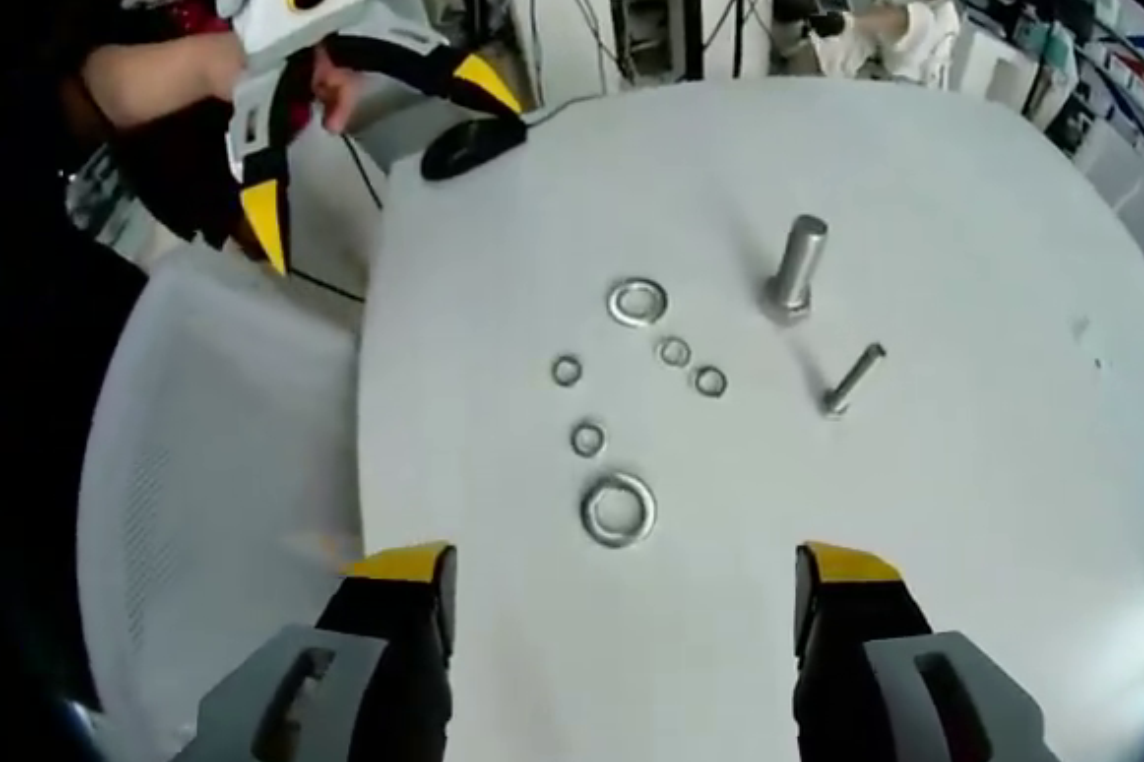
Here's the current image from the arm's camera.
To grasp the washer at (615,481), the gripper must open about 0.034 meters.
